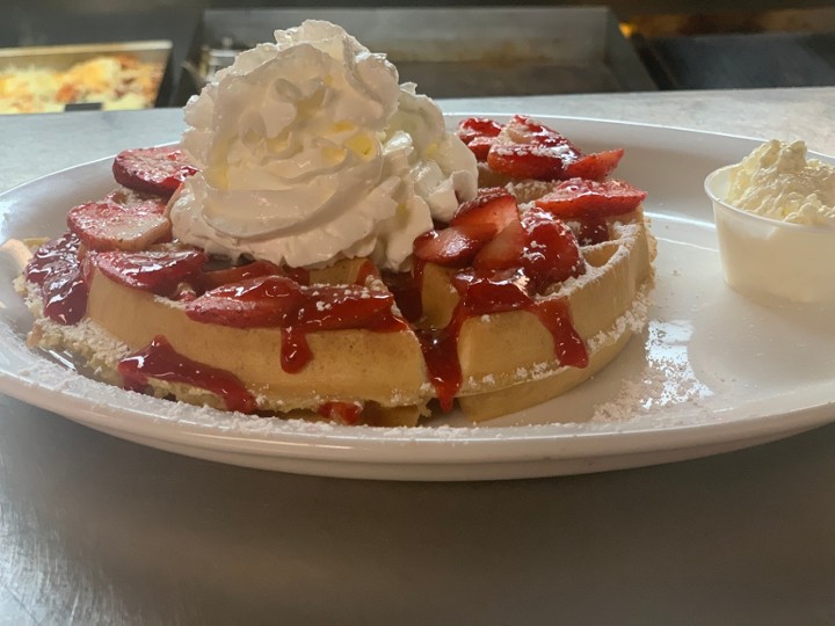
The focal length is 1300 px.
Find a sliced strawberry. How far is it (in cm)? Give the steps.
Position in the image: (249, 304)
Opposite edges: (186, 310), (304, 297)
Size in the image = sqrt((304 - 186)^2 + (310 - 297)^2) = 119 px
Real size: about 3.1 cm
Depth = focal length * real size / size in the image = 1300 * 3.1 / 119 = 33.9 cm
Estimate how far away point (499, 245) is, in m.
0.361
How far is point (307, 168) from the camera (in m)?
0.355
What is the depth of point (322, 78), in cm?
36.0
